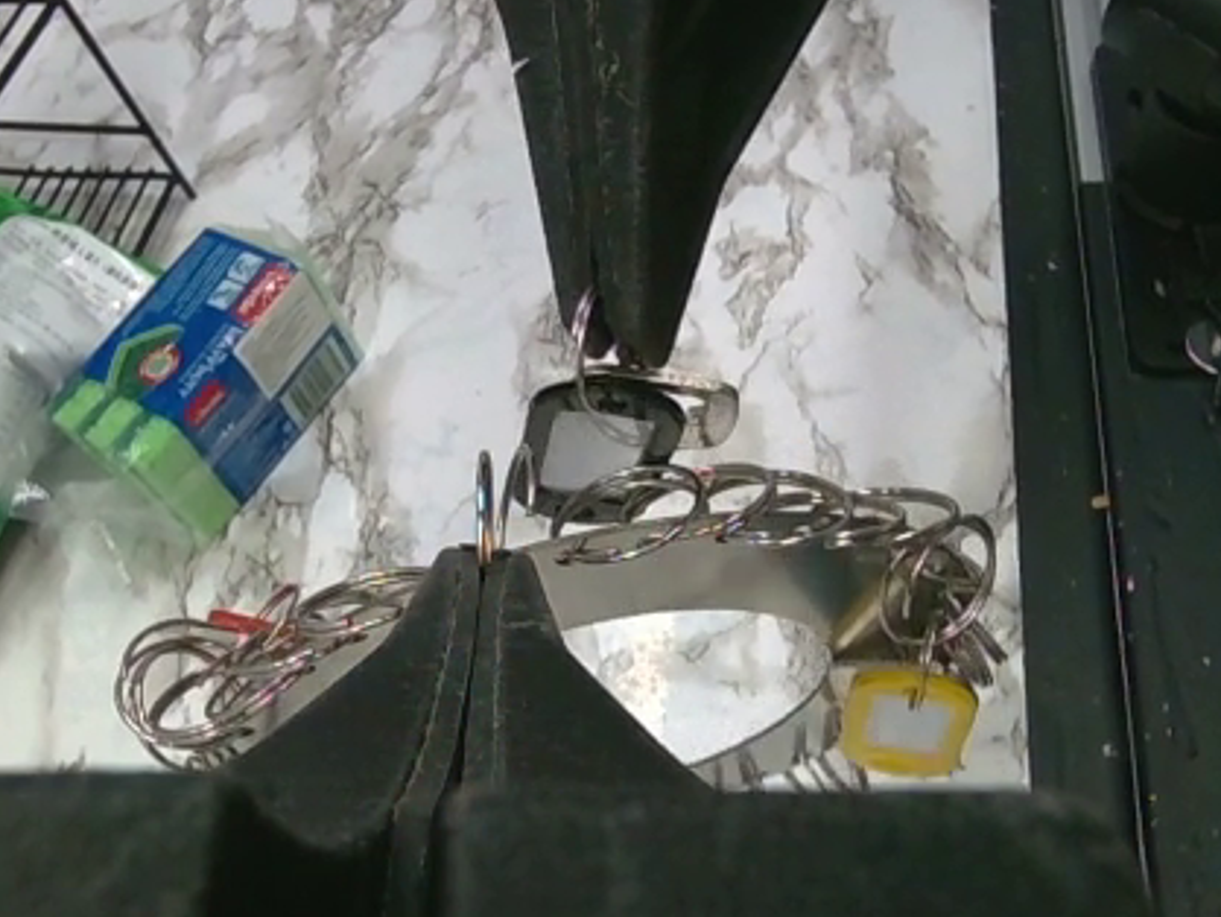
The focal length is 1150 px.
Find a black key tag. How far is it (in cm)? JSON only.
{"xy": [635, 421], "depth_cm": 15.3}
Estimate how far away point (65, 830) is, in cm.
3.3
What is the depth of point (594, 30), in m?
0.131
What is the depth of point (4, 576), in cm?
53.9
